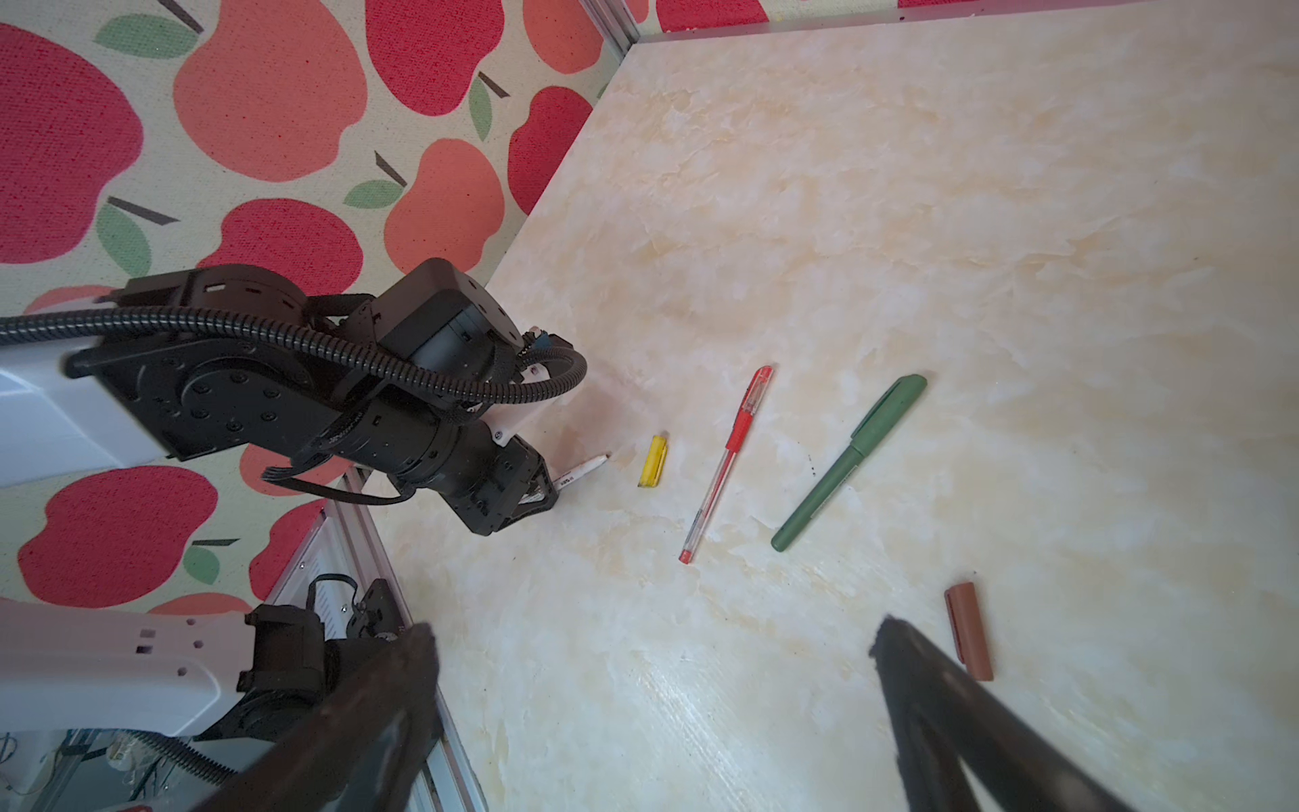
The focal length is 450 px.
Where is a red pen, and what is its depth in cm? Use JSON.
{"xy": [726, 458], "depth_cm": 34.5}
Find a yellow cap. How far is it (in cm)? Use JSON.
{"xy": [653, 461], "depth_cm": 37.5}
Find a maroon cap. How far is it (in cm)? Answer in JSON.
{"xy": [969, 631], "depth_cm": 23.2}
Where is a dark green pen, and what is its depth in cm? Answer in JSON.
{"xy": [842, 469], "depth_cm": 29.2}
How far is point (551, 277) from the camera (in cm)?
55.7
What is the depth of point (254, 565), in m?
0.642
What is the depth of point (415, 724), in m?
0.090
